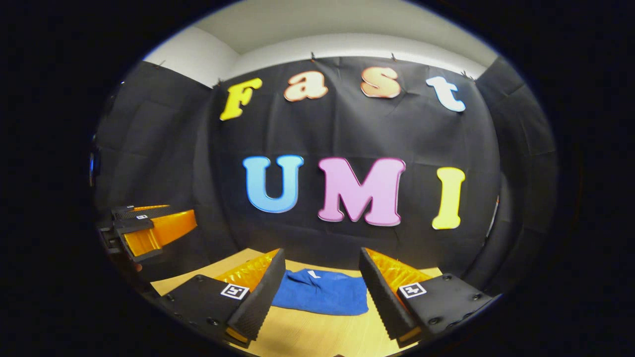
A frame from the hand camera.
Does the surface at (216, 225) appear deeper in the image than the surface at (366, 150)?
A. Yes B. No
A. Yes
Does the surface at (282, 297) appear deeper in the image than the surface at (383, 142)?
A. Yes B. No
B. No
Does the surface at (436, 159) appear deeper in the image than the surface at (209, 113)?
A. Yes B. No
B. No
